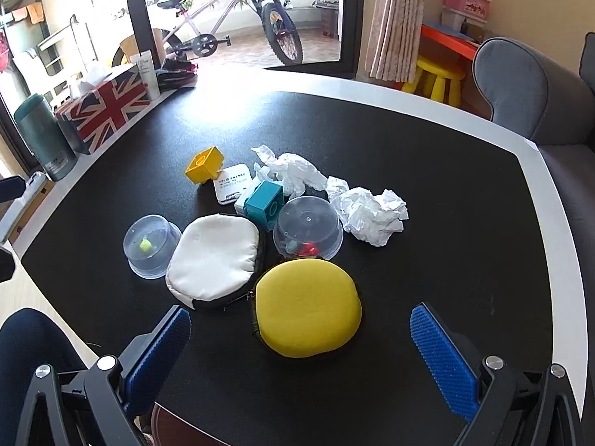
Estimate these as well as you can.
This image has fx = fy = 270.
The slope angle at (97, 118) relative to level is 89 deg.
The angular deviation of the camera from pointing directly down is 37 deg.
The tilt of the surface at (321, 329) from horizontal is 4 deg.
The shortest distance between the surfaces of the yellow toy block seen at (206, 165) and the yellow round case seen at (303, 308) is 12.9 cm.
